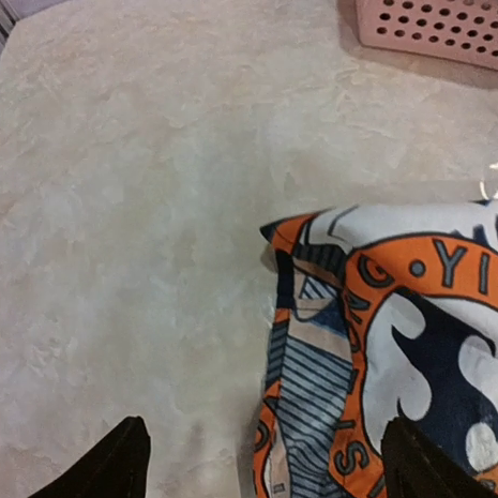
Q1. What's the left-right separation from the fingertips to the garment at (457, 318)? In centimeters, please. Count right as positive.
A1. +8.6

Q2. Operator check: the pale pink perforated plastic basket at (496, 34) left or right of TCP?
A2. right

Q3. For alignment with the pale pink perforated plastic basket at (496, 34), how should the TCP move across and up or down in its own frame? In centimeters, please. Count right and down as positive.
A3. +18.4, -15.4

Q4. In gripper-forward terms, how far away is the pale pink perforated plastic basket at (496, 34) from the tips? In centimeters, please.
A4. 20.6

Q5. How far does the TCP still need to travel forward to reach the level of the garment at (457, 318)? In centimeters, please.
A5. 5.8

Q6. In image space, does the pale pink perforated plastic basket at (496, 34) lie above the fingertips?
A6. yes

